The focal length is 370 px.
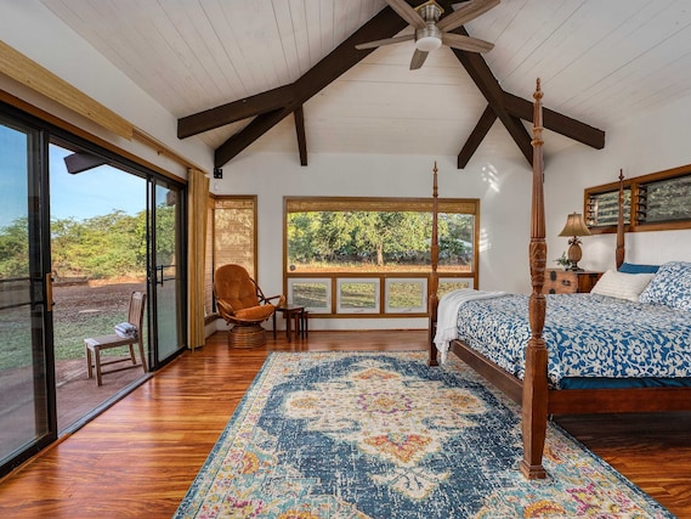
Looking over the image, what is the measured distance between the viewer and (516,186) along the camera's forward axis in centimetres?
585

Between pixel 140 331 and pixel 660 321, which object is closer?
pixel 660 321

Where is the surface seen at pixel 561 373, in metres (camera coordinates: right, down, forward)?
(1.25, 0.66, 2.16)

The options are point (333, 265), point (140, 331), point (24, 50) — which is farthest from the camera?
point (333, 265)

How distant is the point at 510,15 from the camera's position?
3218 mm

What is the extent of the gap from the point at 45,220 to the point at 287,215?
11.4ft

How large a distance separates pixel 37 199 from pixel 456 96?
4303mm

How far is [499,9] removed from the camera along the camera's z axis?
10.4ft

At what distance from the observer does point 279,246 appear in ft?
18.6

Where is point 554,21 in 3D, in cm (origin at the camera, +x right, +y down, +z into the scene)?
(177, -201, 315)

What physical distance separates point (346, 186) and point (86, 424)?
4197 millimetres

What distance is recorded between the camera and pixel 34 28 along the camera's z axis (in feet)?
6.87

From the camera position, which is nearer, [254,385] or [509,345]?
[509,345]

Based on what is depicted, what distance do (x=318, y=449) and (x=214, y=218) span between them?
4.16m

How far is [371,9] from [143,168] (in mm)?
2566

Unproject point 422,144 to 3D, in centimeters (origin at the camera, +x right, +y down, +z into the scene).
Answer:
(112, -168, 545)

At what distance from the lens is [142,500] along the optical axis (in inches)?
75.2

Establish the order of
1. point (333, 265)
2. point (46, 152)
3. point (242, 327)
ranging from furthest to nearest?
point (333, 265) → point (242, 327) → point (46, 152)

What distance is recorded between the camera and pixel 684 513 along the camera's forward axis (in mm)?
1796

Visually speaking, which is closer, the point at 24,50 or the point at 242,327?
the point at 24,50

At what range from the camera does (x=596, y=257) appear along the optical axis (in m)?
4.77

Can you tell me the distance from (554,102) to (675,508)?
4.09 m

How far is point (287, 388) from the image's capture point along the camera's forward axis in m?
3.36
